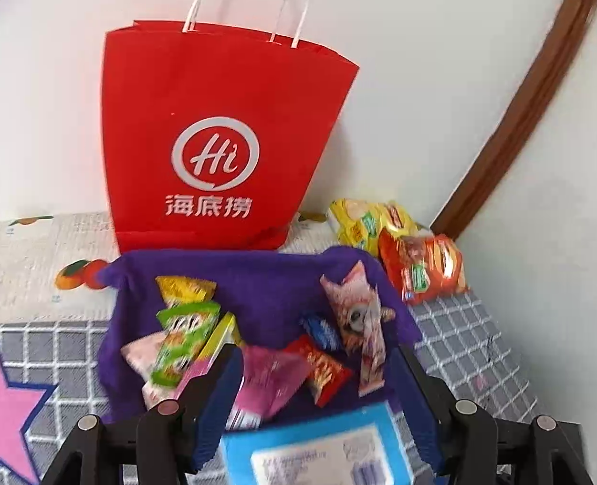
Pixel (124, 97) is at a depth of 19.0 cm.
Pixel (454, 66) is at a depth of 38.1 cm.
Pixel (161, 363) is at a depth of 20.7 cm.
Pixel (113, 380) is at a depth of 19.3 cm.
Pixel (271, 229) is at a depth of 36.6 cm.
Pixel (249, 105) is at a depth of 23.7 cm.
